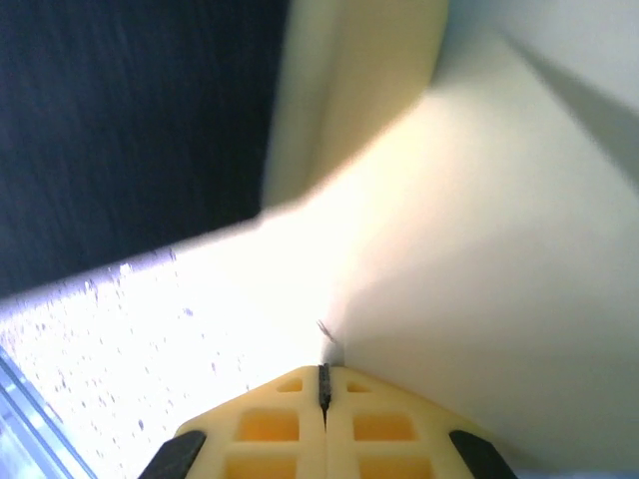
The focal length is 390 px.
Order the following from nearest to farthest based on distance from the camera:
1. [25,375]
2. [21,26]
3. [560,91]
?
1. [21,26]
2. [560,91]
3. [25,375]

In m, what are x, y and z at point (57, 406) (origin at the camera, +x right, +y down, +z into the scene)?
(-0.138, 0.085, 0.202)

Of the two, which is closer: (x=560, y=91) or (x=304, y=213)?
(x=560, y=91)

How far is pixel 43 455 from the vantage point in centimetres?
23.4

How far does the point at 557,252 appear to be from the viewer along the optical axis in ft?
0.200

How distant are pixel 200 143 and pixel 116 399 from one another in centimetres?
16.6

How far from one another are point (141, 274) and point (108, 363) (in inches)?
2.24

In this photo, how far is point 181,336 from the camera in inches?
4.86

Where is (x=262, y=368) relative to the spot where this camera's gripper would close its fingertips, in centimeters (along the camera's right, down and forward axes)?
(-1.7, 0.0, 1.3)

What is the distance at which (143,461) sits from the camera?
0.165 metres

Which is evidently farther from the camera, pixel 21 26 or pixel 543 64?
pixel 543 64

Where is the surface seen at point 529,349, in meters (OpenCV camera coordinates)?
(0.036, 0.018, 0.067)

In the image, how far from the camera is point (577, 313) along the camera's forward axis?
62 mm

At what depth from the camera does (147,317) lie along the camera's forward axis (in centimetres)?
13.1

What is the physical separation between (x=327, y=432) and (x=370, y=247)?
1.36 inches

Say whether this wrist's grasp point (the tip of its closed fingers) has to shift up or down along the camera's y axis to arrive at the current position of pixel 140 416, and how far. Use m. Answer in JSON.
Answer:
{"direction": "down", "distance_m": 0.034}

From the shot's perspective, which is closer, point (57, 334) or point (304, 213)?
point (304, 213)

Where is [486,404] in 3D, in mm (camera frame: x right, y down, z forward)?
(32, 31, 74)

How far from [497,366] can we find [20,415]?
284 mm

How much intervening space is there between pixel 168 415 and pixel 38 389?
12.1 cm

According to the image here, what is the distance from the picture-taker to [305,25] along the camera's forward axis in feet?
0.104

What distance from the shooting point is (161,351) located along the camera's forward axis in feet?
0.434

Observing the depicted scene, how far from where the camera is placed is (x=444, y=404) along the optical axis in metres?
0.079

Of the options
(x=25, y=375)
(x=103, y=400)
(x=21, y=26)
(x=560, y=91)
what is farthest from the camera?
(x=25, y=375)

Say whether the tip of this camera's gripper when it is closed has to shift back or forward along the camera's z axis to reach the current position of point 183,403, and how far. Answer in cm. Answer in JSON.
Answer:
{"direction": "forward", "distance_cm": 4.1}

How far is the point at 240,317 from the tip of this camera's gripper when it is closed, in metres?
0.030

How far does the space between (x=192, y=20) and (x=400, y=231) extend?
53 mm
